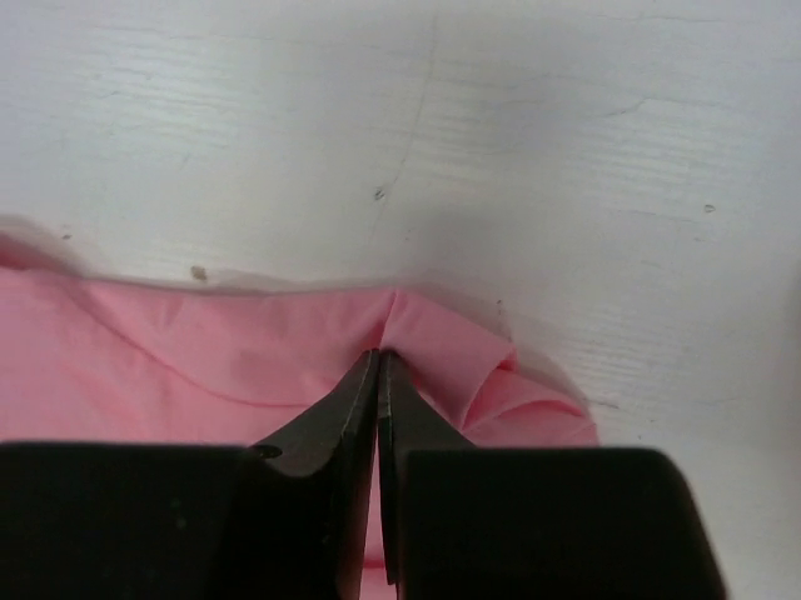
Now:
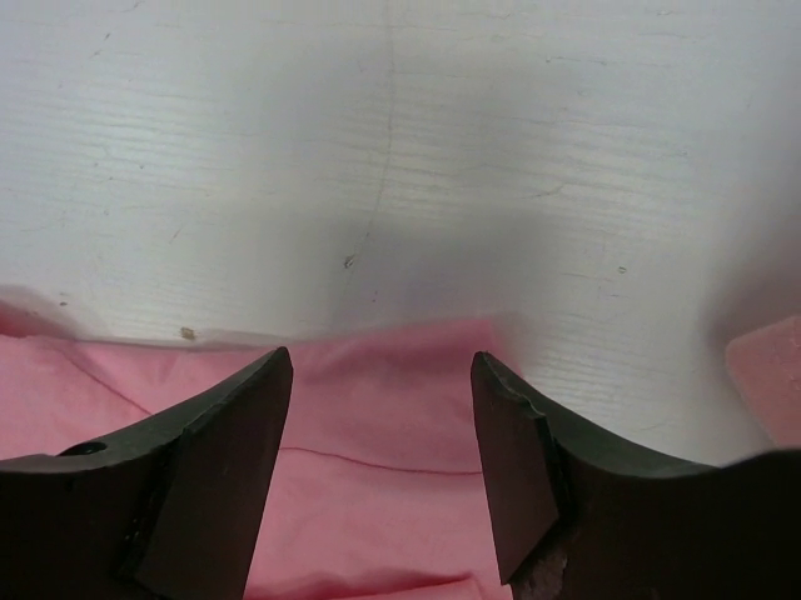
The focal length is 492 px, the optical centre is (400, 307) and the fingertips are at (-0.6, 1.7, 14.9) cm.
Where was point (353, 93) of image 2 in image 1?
out of view
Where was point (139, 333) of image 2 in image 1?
[146, 271]
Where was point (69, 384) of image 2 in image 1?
[70, 323]
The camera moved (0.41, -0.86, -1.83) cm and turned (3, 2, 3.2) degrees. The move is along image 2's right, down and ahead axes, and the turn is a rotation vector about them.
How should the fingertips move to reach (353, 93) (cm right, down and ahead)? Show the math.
In image 1: out of view, so can't triangulate
Depth by eye ≈ 15.6 cm
Right of the camera = (x - centre x) · depth / focal length = (353 - 400) · 15.6 / 492 = -1.5 cm
Down from the camera = (y - centre y) · depth / focal length = (93 - 307) · 15.6 / 492 = -6.8 cm
From the fingertips = (right, down, depth) - fingertips = (-1.5, -6.8, 15.6) - (-0.6, 1.7, 14.9) = (-0.9, -8.5, 0.7) cm
Between the fingers? no
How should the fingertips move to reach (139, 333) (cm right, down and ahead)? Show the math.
In image 1: (146, 271)
Lens distortion: small
With the camera's turn undone = (146, 271) rotated by (-3, -2, -3.2) degrees = (123, 311)
Parallax in y = 311 - 333 = -22 px
Pixels from centre = 311 - 307 = 4 px
Depth = (focal length · move down - pixels from centre · move ahead) / parallax = (492 · (-0.86) - 4 · (-1.83)) / (-22) = (-423.12 - (-7.32)) / (-22) = -415.8 / (-22) = 18.9 cm
Right of the camera = (x - centre x) · depth / focal length = (139 - 400) · 18.9 / 492 = -10.0 cm
Down from the camera = (y - centre y) · depth / focal length = (333 - 307) · 18.9 / 492 = 1.0 cm
From the fingertips = (right, down, depth) - fingertips = (-10.0, 1.0, 18.9) - (-0.6, 1.7, 14.9) = (-9.4, -0.7, 4.0) cm
Between the fingers? no
